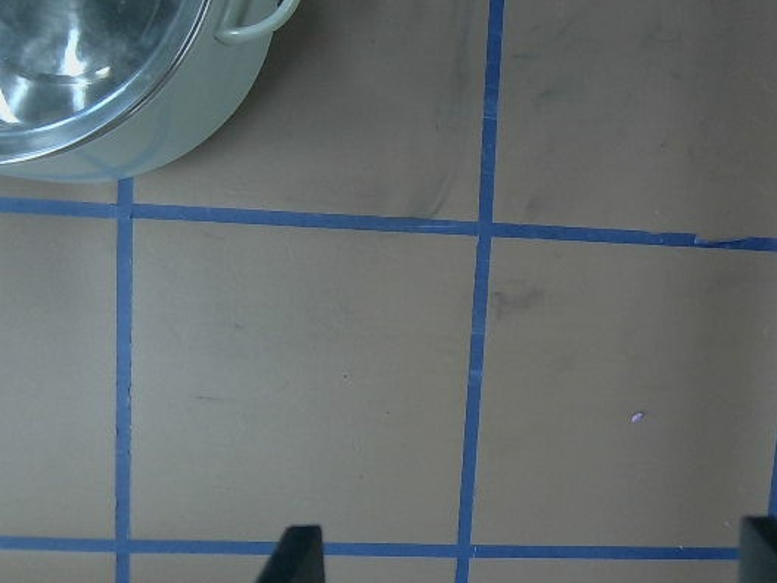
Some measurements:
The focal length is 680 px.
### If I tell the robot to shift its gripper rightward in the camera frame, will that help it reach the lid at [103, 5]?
No.

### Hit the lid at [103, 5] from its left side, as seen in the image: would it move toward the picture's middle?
Yes.

